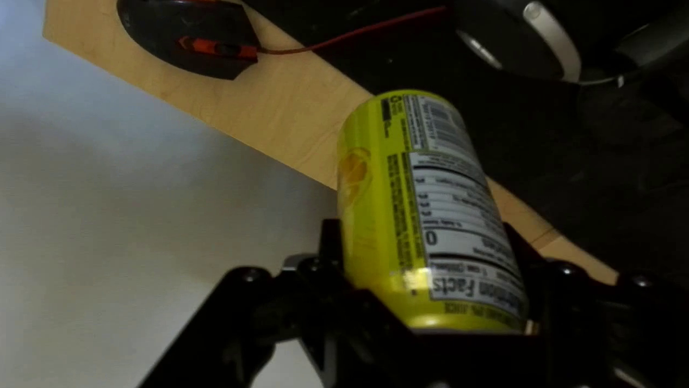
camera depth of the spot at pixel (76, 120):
0.711 meters
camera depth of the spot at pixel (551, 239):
0.493 meters
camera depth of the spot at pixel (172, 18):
0.316 meters
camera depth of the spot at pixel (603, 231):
0.478 meters
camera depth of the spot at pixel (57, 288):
0.587 meters
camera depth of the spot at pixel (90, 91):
0.752 meters
